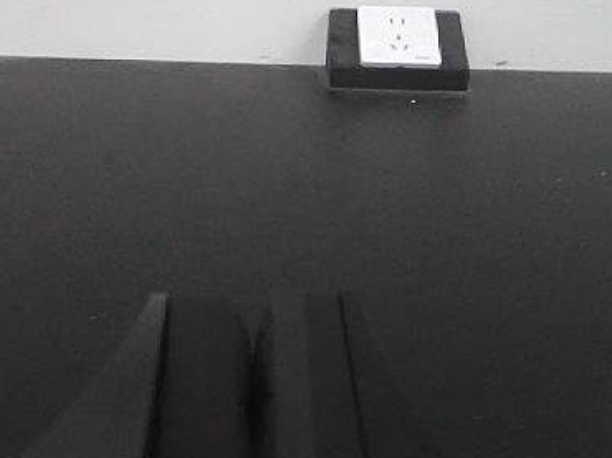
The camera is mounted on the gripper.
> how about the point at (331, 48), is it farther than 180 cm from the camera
no
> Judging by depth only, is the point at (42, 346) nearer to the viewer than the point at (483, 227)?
yes
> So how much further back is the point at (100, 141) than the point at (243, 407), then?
Seen from the camera, the point at (100, 141) lies further off than the point at (243, 407) by about 58.2 cm.
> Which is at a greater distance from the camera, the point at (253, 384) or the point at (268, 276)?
In terms of distance to the camera, between the point at (253, 384) and the point at (268, 276) the larger belongs to the point at (268, 276).
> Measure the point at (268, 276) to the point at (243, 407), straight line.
The segment joining the point at (268, 276) and the point at (243, 407) has a length of 39.9 cm.
